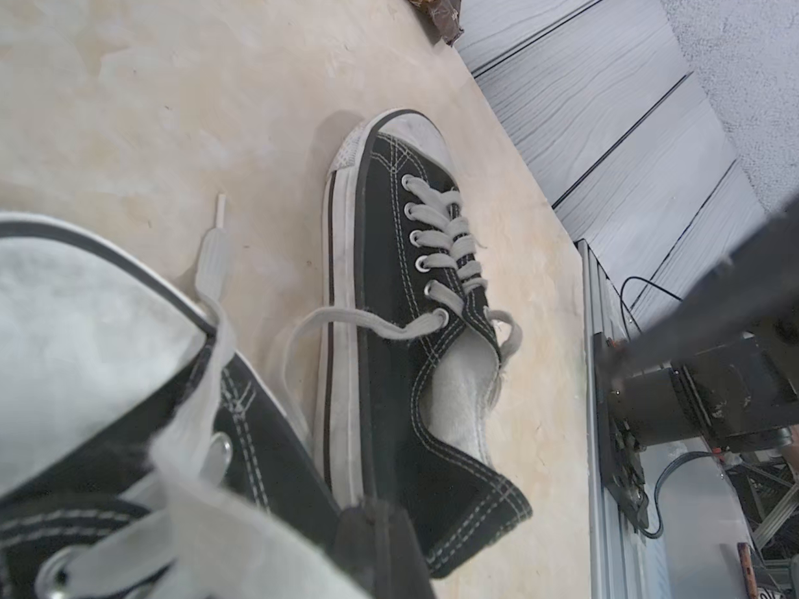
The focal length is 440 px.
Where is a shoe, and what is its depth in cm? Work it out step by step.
Location: (412, 352)
Endpoints: (382, 115), (440, 577)
Apparent span = √((440 - 382)² + (577 - 115)²) = 466 px
Physical span ≈ 21.0 cm
Distance = focal length × physical span / apparent span = 440 × 21.0 / 466 = 19.8 cm
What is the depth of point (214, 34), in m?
0.224
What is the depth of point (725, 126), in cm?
55.5
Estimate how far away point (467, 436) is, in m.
0.184
